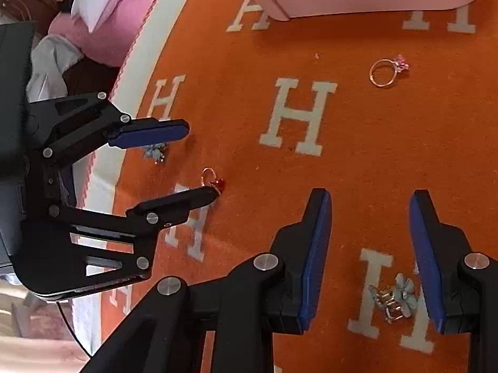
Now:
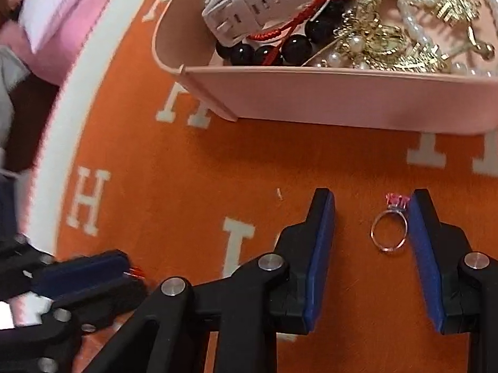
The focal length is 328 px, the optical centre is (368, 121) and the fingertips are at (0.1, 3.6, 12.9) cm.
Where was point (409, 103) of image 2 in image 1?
out of view
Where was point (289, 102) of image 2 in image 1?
out of view
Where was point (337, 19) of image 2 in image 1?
out of view
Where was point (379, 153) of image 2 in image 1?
[384, 25]
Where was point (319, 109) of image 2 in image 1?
out of view
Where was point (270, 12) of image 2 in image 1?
out of view
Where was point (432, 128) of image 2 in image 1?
[420, 7]
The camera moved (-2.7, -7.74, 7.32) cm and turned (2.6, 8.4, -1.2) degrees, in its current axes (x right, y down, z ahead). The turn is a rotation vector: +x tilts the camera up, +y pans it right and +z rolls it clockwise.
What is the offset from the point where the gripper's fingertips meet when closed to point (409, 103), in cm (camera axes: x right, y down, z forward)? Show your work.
Match in image 1: out of view, so can't triangulate
Depth by eye ≈ 13.8 cm
Right of the camera = (x - centre x) · depth / focal length = (409 - 368) · 13.8 / 328 = 1.7 cm
Down from the camera = (y - centre y) · depth / focal length = (103 - 121) · 13.8 / 328 = -0.8 cm
From the fingertips = (right, down, depth) - fingertips = (1.7, -0.8, 13.8) - (0.1, 3.6, 12.9) = (1.6, -4.4, 0.9) cm
Between the fingers? no
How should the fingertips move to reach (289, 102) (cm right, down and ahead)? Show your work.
Match in image 1: out of view, so can't triangulate
Depth by eye ≈ 15.2 cm
Right of the camera = (x - centre x) · depth / focal length = (289 - 368) · 15.2 / 328 = -3.7 cm
Down from the camera = (y - centre y) · depth / focal length = (102 - 121) · 15.2 / 328 = -0.9 cm
From the fingertips = (right, down, depth) - fingertips = (-3.7, -0.9, 15.2) - (0.1, 3.6, 12.9) = (-3.8, -4.5, 2.3) cm
Between the fingers? no
